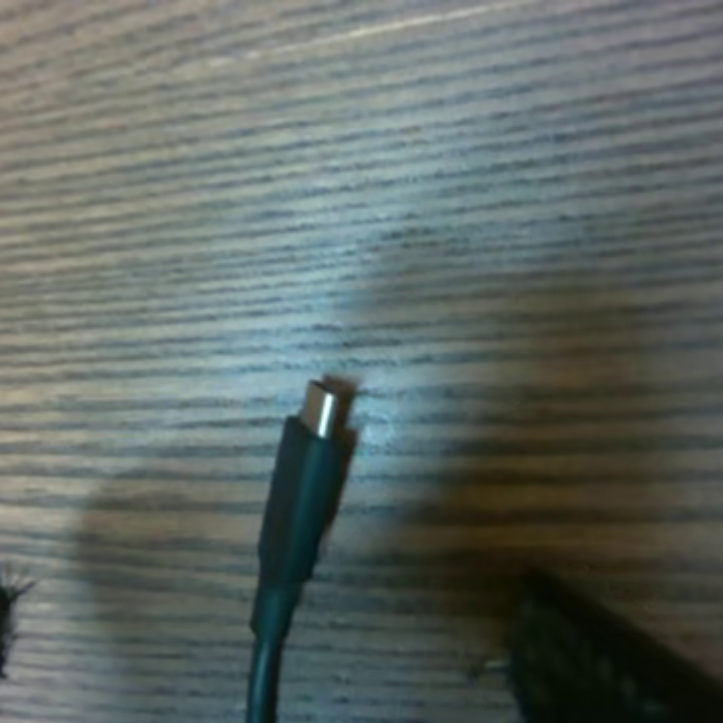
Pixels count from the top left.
offset from gripper axis to the black plug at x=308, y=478 ... right by 6 mm / up by 12 mm
the black plug observed depth ... 102 mm
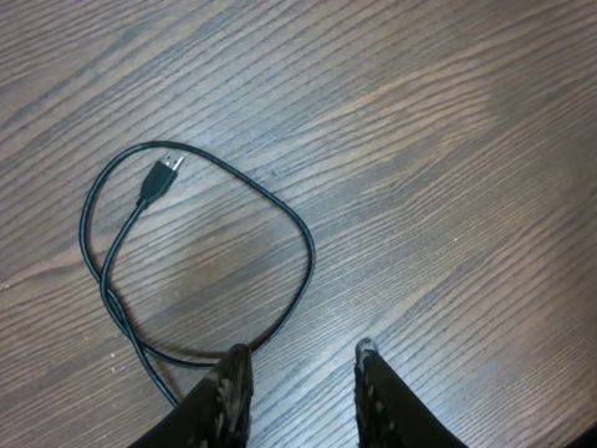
the black plug observed depth ... 294 mm
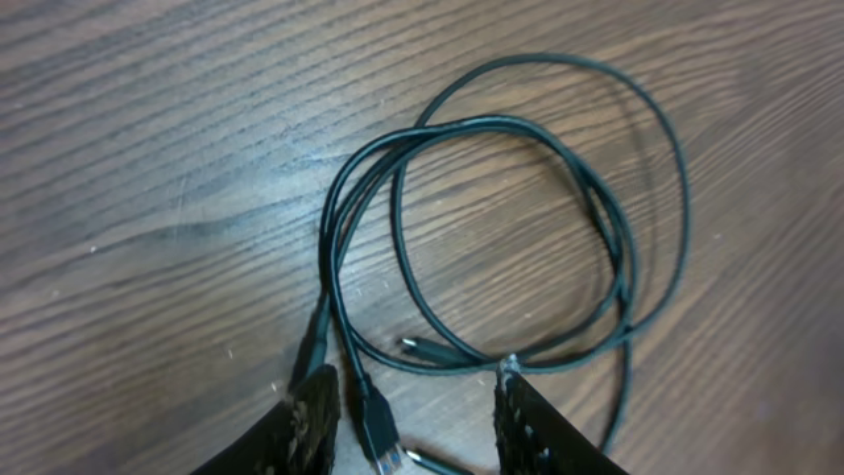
the black plug at x=373, y=417 observed depth ... 185 mm
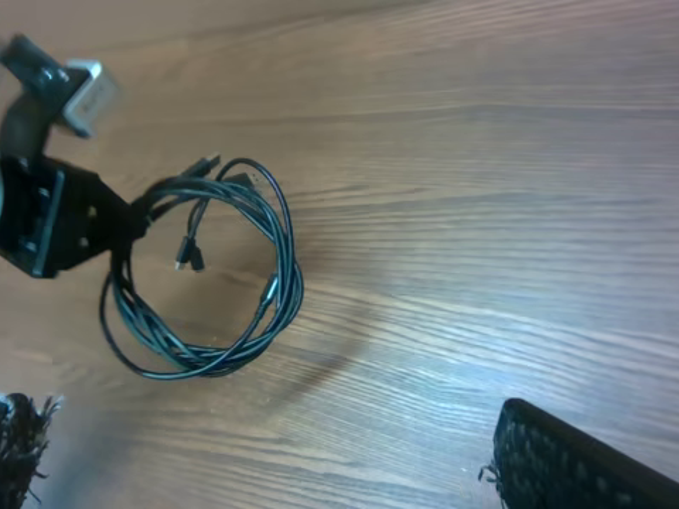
the small plug at x=198, y=170 observed depth ... 376 mm
